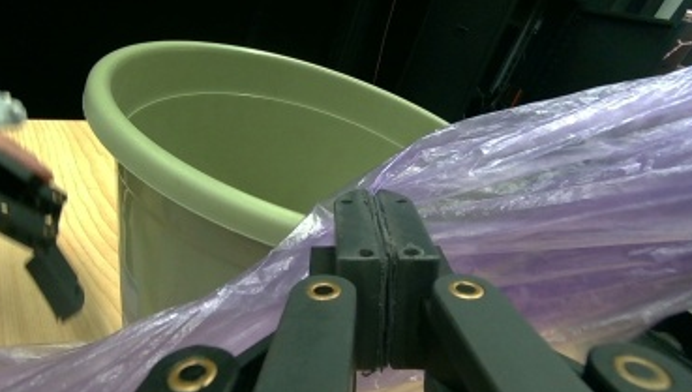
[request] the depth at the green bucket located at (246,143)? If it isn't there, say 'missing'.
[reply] 301 millimetres
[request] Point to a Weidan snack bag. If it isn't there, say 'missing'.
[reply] missing
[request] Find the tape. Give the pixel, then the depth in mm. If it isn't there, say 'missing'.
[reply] missing
